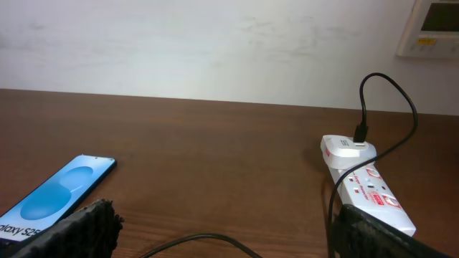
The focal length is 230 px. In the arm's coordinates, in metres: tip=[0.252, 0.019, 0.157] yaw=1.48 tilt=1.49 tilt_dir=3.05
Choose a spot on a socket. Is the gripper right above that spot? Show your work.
Socket: pixel (366, 187)
Where the gripper would land: below the picture
Gap right in the picture ≈ 0.190 m
Gap up in the picture ≈ 0.172 m
Picture right, in the arm's axes = (cos(yaw), sin(yaw)) = (cos(1.48), sin(1.48)) = (0.091, 0.996)
Picture up, in the arm's axes = (-sin(yaw), cos(yaw)) = (-0.996, 0.091)
Move = gap right × picture right + gap up × picture up = 0.190 × (0.091, 0.996) + 0.172 × (-0.996, 0.091) = (-0.154, 0.205) m
New position = tip + move = (0.252, 0.019) + (-0.154, 0.205) = (0.098, 0.224) m
Distance to move = √((-0.154)² + 0.205²) = 0.256 m
Lined up (within 0.02 m)? 0.256 ≥ 0.02, so no
